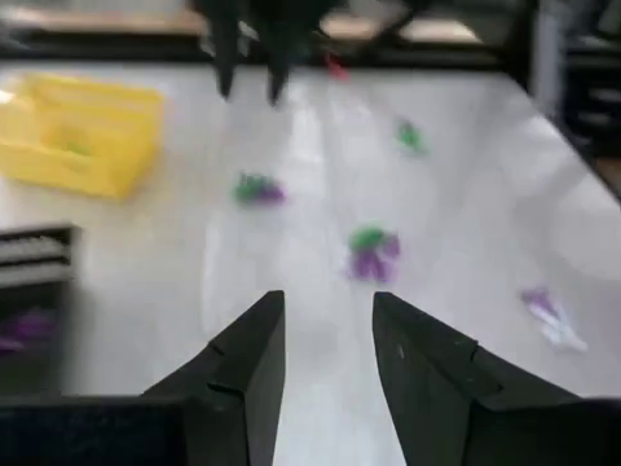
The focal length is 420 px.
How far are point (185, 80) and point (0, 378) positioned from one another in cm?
39.7

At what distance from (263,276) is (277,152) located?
0.17m

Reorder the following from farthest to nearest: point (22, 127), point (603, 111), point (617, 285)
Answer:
point (603, 111), point (22, 127), point (617, 285)

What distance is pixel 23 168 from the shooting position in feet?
1.21

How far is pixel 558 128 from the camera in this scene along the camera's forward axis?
536mm

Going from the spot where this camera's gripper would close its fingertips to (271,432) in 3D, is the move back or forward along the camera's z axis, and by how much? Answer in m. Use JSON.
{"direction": "back", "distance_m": 0.030}

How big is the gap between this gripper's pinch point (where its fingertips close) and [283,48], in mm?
159

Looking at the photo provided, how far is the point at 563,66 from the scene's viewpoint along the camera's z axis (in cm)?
62.8

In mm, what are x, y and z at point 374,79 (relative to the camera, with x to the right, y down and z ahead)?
(86, -208, 574)

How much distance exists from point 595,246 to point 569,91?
366 millimetres

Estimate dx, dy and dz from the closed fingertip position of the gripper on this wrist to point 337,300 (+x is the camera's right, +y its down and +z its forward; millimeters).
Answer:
(15, 33, 221)

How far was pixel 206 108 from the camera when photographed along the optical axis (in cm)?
49.2

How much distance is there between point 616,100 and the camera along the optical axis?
667 millimetres

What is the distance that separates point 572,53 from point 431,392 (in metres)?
0.75

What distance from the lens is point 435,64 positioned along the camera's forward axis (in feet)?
1.99

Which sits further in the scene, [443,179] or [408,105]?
[408,105]

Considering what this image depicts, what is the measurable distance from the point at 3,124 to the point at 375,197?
14.29 inches

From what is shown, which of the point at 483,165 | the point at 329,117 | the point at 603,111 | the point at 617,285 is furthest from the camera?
the point at 603,111

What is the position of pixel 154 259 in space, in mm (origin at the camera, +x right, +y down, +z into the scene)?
(-129, 22, 341)

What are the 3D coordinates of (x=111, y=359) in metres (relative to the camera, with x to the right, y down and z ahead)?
(-0.137, 0.087, 0.281)

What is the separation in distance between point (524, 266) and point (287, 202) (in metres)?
0.22

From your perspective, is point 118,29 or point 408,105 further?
point 118,29

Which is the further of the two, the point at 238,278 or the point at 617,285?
the point at 617,285

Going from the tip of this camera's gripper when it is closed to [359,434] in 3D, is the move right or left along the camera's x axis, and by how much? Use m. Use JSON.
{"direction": "right", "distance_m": 0.025}

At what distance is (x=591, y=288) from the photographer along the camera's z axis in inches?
14.38

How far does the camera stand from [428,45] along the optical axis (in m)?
0.63

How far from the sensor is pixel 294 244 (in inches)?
14.41
